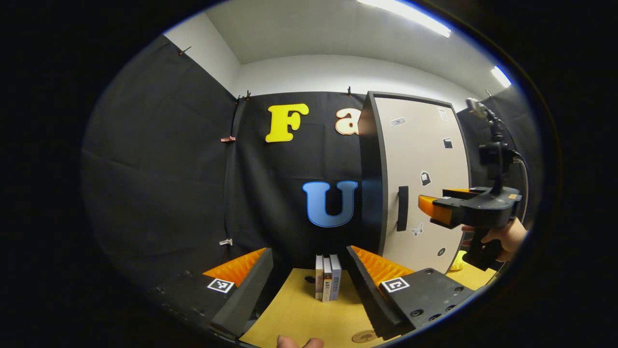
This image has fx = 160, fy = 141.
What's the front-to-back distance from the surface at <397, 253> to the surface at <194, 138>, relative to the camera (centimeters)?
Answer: by 23.4 centimeters
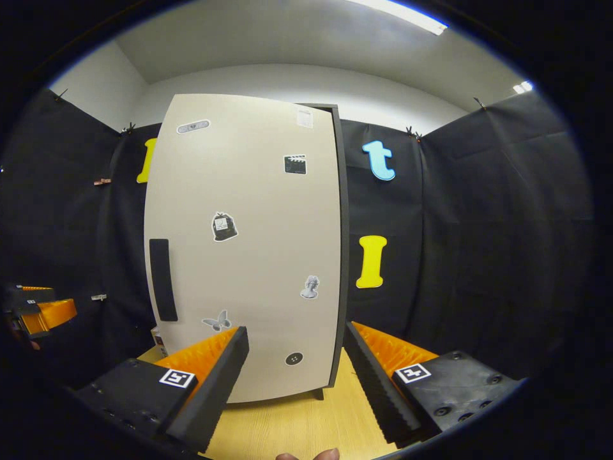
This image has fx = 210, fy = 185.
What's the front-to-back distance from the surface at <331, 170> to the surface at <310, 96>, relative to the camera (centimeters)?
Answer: by 65.2 centimeters
